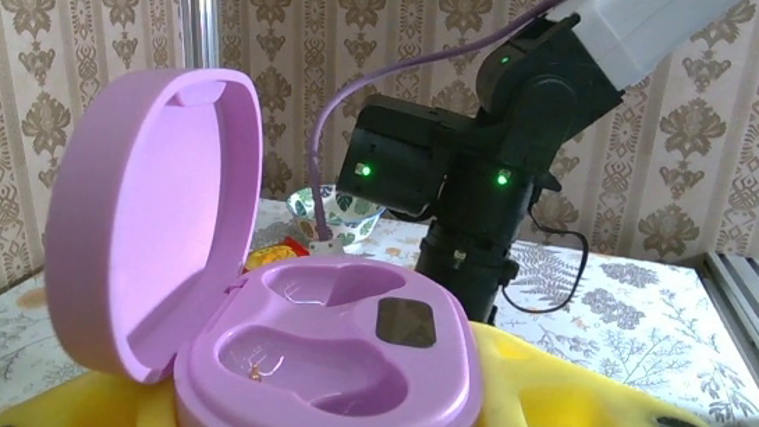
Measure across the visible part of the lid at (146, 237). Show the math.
Real size ≈ 3.6 cm
Endpoints: (120, 373), (180, 71)
Size in pixels = √((180 − 120)² + (373 − 71)²) = 308 px
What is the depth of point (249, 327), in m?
0.076
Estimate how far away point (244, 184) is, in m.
0.104
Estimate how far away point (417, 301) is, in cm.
8.6
